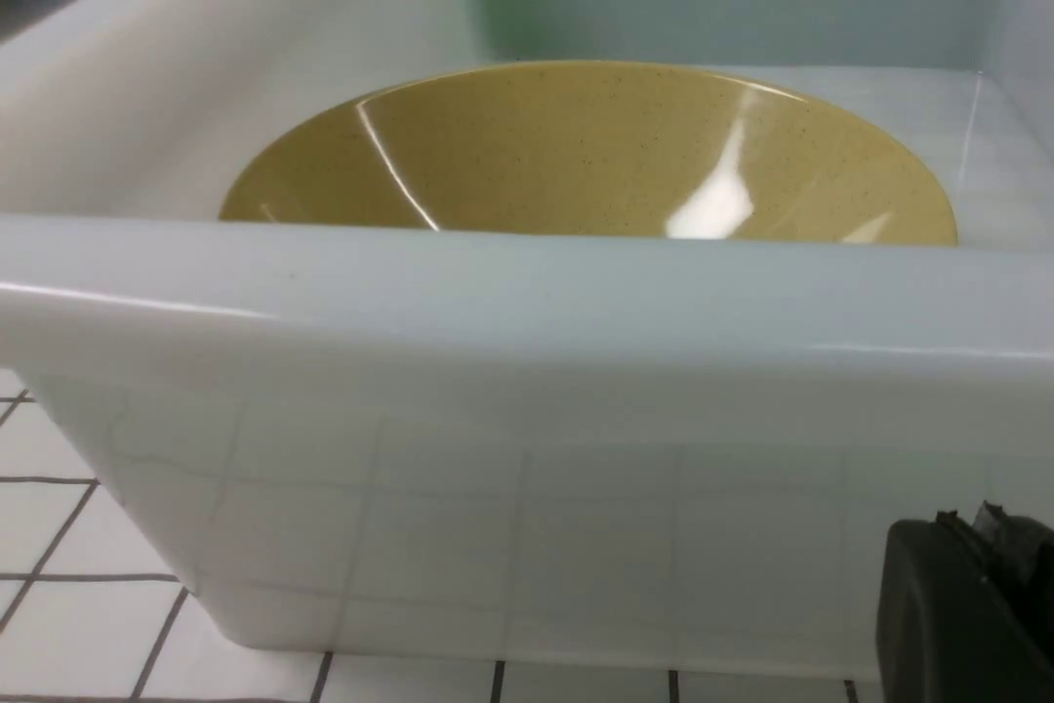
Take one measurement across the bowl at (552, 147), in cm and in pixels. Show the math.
True size ≈ 21.6 cm
Edge pixels: (278, 139), (916, 158)
Size in the image = √((916 - 278)² + (158 - 139)²) = 638 px
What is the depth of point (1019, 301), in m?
0.122
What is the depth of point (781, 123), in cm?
34.6
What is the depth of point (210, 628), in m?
0.250
